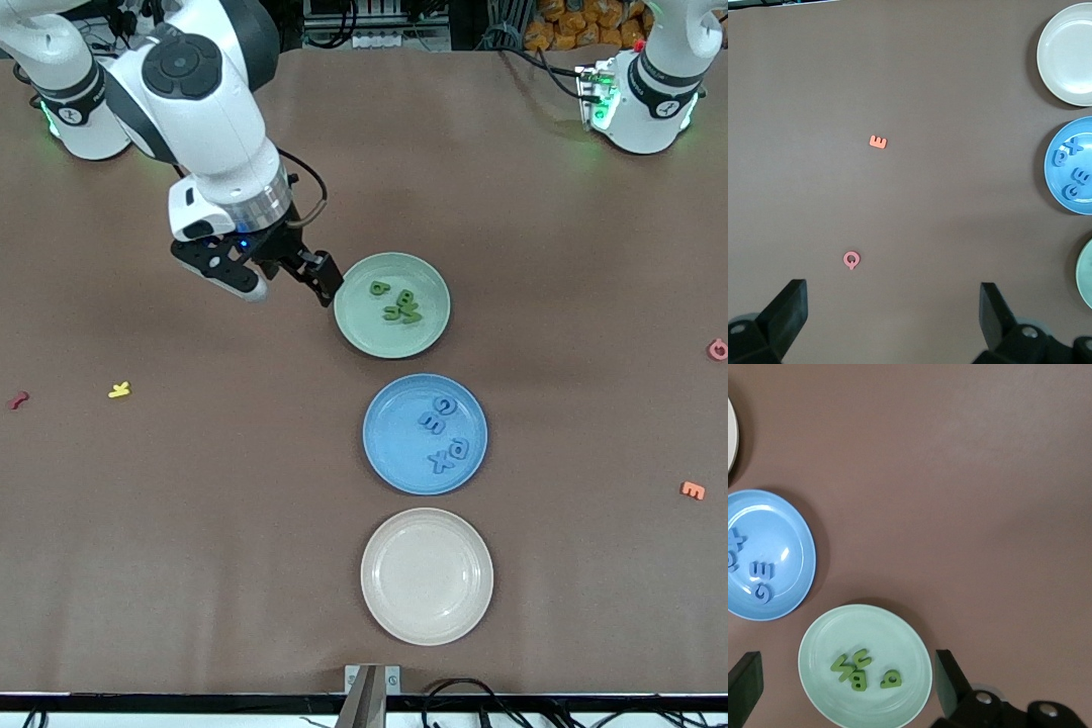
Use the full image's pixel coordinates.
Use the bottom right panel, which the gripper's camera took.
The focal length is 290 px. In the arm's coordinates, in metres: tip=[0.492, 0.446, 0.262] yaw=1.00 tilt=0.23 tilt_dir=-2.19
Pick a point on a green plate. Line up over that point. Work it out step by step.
Green plate: at (822, 646)
Where the gripper would land: (901, 569)
Offset right in the picture ≈ -0.121 m
Offset up in the picture ≈ -0.123 m
Picture right, in the arm's axes = (cos(yaw), sin(yaw)) = (cos(1.00), sin(1.00)) = (0.540, 0.841)
Picture up, in the arm's axes = (-sin(yaw), cos(yaw)) = (-0.841, 0.540)
Move = offset right × picture right + offset up × picture up = -0.121 × (0.540, 0.841) + (-0.123) × (-0.841, 0.540) = (0.038, -0.168) m
New position = tip + move = (0.492, 0.446) + (0.038, -0.168) = (0.530, 0.278) m
Distance to move = √(0.038² + (-0.168)²) = 0.172 m
Lined up before moving (within 0.02 m)? 0.172 ≥ 0.02, so no
